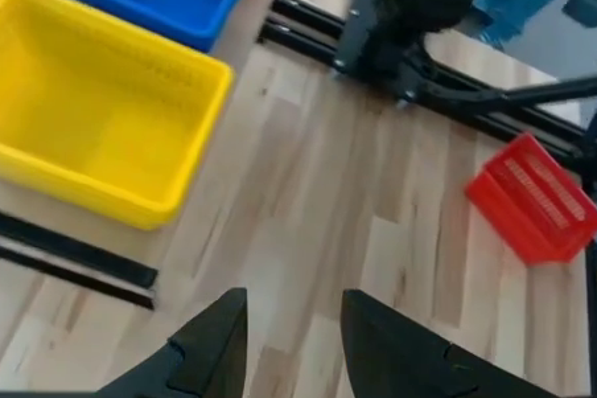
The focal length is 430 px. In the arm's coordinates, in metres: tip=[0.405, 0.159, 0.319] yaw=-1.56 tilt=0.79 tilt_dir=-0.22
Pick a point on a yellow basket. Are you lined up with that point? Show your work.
Yellow basket: at (73, 101)
Where the gripper would land, going straight down: (196, 392)
Error right in the picture ~ -0.116 m
Error up in the picture ~ 0.190 m
Picture right, in the arm's axes = (cos(yaw), sin(yaw)) = (cos(-1.56), sin(-1.56)) = (0.011, -1.000)
Picture up, in the arm's axes = (-sin(yaw), cos(yaw)) = (1.000, 0.011)
Move = error right * picture right + error up * picture up = -0.116 * (0.011, -1.000) + 0.190 * (1.000, 0.011) = (0.189, 0.118) m
Target = tip + move = (0.405, 0.159) + (0.189, 0.118) = (0.594, 0.277) m
Length of the move = sqrt(0.189**2 + 0.118**2) = 0.223 m
Lined up (within 0.02 m)? 0.223 >= 0.02, so no
